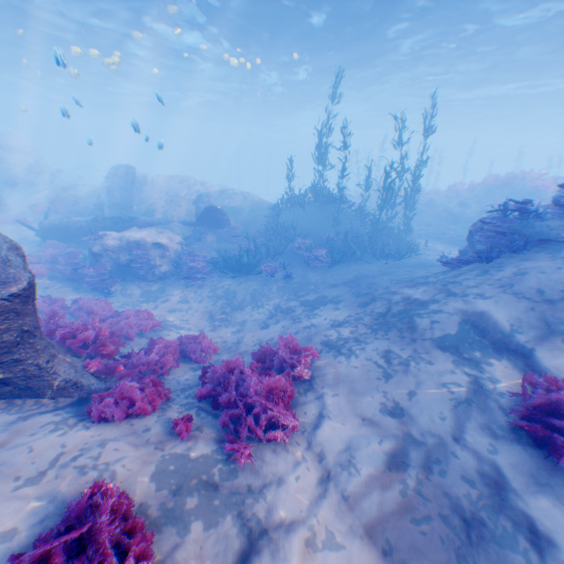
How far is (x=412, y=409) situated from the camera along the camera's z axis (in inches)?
184

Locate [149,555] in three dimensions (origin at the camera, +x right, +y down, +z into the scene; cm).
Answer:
(-118, 244, 251)

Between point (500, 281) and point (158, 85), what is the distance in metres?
39.5

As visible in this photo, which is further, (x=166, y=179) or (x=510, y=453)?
(x=166, y=179)

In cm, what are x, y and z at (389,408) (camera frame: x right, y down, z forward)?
(183, 216, 482)

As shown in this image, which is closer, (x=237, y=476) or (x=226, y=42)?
(x=237, y=476)

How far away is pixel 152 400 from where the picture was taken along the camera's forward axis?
16.0ft

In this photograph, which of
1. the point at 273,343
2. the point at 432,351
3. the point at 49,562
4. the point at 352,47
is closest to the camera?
the point at 49,562

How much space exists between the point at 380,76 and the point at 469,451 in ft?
105

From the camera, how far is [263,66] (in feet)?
83.2

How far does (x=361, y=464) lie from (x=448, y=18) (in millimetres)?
23667

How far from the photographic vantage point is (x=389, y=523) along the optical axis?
11.3 ft

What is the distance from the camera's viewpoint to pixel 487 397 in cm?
452

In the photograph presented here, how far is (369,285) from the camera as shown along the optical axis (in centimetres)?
1055

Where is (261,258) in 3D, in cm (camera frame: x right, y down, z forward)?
(-109, -123, 1484)

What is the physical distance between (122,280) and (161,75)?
26.7m

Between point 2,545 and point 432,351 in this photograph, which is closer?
point 2,545

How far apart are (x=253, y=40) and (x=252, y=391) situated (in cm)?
2508

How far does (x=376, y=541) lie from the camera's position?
334 cm

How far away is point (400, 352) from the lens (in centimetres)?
592

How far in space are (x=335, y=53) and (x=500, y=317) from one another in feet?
80.6

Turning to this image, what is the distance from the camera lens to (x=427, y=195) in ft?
74.3

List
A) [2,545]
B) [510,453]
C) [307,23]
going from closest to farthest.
[2,545]
[510,453]
[307,23]
